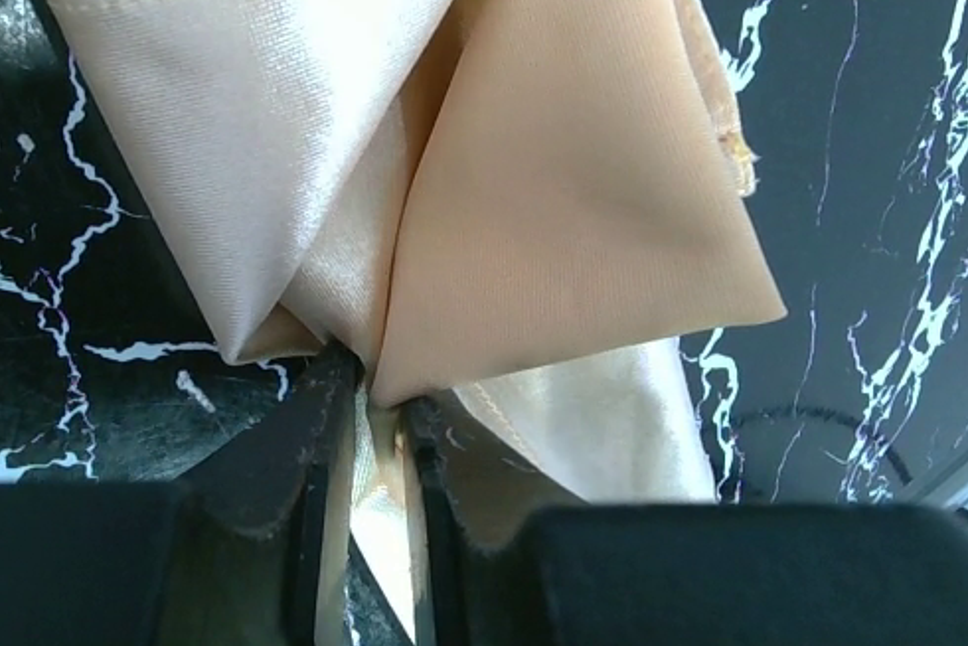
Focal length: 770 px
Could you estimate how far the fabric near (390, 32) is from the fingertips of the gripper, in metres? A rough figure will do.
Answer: 0.06 metres.
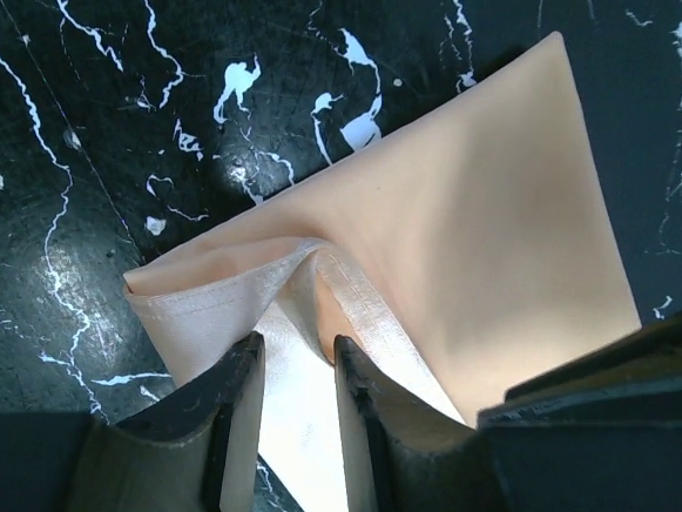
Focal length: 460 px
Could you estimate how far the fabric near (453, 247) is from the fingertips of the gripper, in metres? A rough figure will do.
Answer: 0.08 metres.
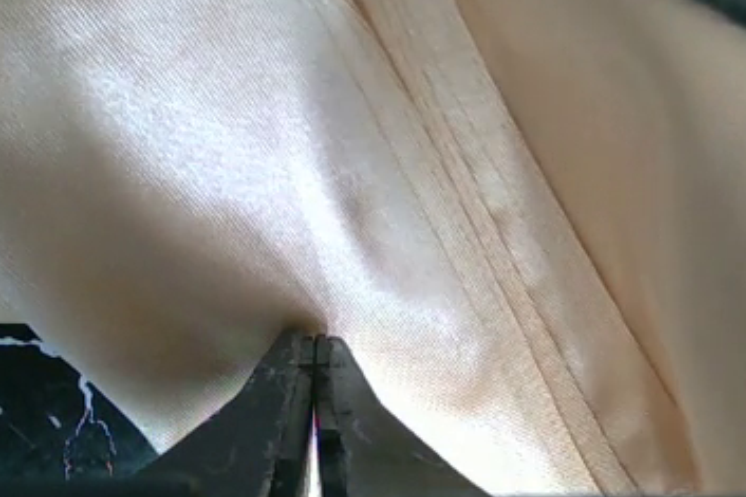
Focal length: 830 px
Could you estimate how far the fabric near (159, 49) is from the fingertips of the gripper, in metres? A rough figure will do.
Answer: 0.06 metres.
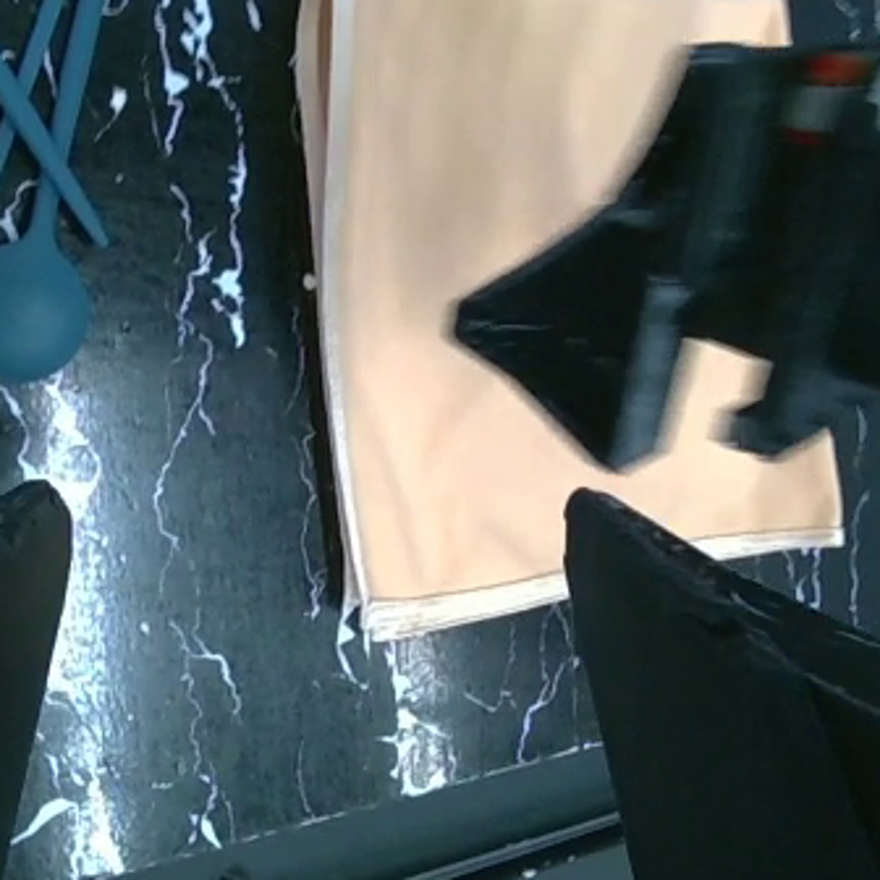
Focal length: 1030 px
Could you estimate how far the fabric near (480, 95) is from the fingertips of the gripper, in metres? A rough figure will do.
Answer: 0.29 metres.
